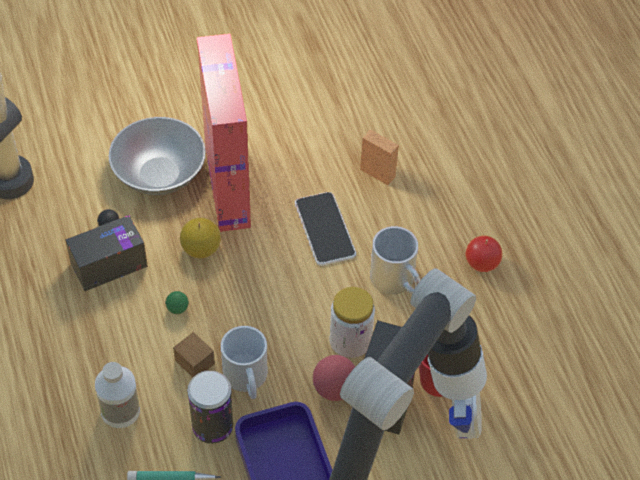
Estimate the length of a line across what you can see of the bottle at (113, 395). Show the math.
True size ≈ 6.1 cm
Opposite edges: (97, 398), (136, 391)
Apparent size = sqrt((136 - 97)^2 + (398 - 391)^2) = 40 px
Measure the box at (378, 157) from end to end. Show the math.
True size ≈ 7.0 cm
Opposite edges: (362, 148), (396, 167)
Apparent size = sqrt((396 - 362)^2 + (167 - 148)^2) = 39 px
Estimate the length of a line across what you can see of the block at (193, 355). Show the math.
True size ≈ 5.4 cm
Opposite edges: (182, 367), (205, 344)
Apparent size = sqrt((205 - 182)^2 + (367 - 344)^2) = 33 px
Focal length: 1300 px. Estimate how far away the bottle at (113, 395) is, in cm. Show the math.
Distance from the camera = focal length * true size / apparent size = 1300 * 6.1 / 40 = 198.2 cm
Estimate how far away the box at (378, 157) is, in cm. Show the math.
Distance from the camera = focal length * true size / apparent size = 1300 * 7.0 / 39 = 233.3 cm
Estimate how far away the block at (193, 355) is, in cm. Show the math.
Distance from the camera = focal length * true size / apparent size = 1300 * 5.4 / 33 = 212.7 cm
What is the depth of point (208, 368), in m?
2.140
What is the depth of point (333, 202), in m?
2.345
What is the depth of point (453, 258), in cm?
228.7
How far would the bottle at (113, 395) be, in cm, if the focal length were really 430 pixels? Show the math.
Distance from the camera = focal length * true size / apparent size = 430 * 6.1 / 40 = 65.6 cm
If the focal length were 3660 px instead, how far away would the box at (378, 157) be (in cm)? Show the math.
Distance from the camera = focal length * true size / apparent size = 3660 * 7.0 / 39 = 656.9 cm
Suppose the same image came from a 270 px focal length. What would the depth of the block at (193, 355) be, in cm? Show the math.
Distance from the camera = focal length * true size / apparent size = 270 * 5.4 / 33 = 44.2 cm
